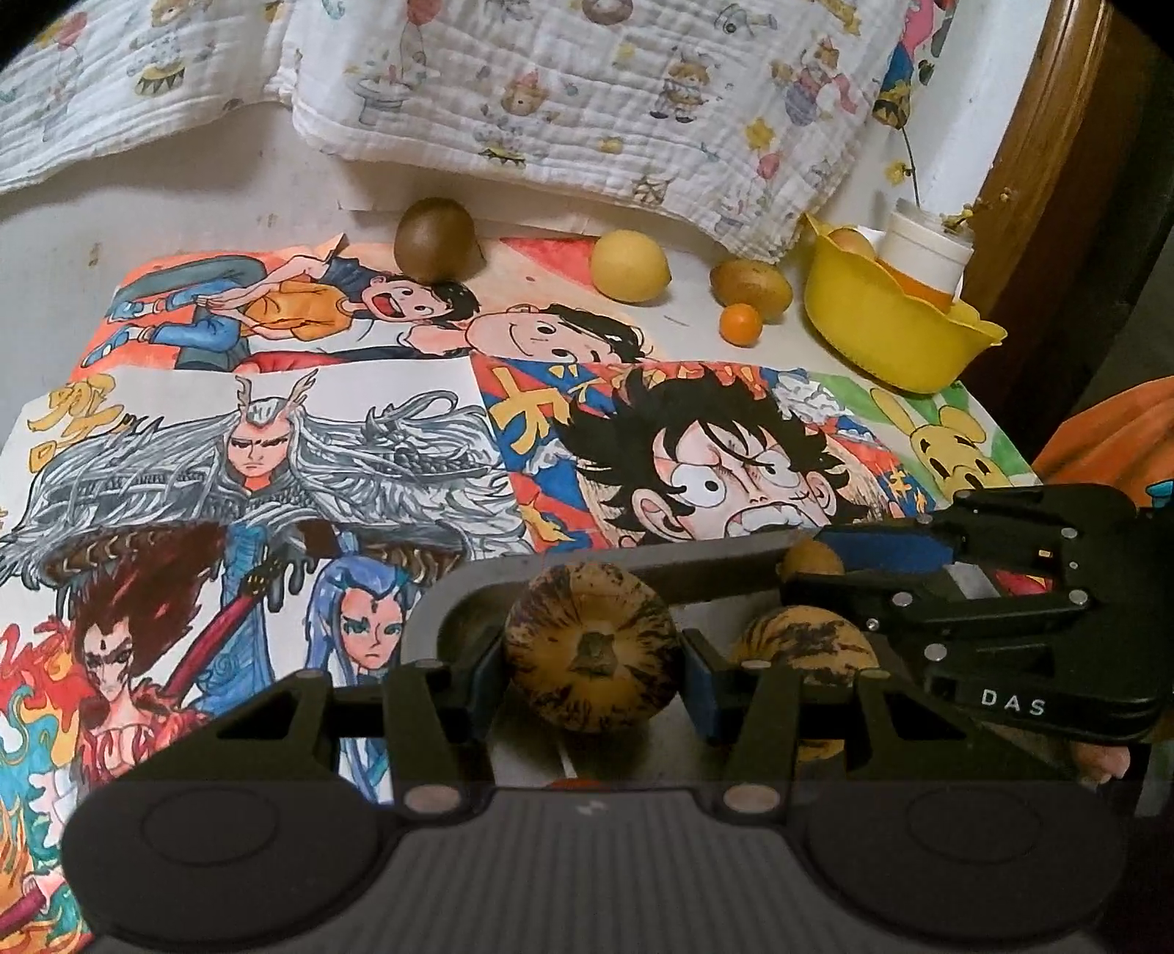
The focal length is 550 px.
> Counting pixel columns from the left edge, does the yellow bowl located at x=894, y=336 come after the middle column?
yes
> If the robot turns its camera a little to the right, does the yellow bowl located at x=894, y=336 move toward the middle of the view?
yes
